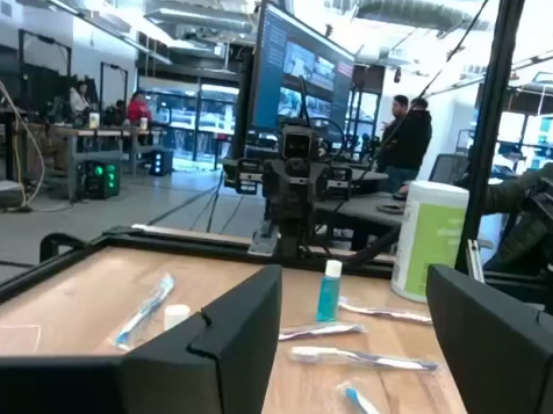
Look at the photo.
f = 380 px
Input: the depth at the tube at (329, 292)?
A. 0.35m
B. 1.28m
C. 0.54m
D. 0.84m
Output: C
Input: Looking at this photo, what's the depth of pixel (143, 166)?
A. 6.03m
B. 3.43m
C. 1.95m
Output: A
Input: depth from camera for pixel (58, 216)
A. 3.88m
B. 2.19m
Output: A
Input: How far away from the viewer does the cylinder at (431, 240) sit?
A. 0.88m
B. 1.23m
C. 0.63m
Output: C
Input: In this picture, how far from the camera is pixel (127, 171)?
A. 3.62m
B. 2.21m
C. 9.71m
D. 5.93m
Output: D
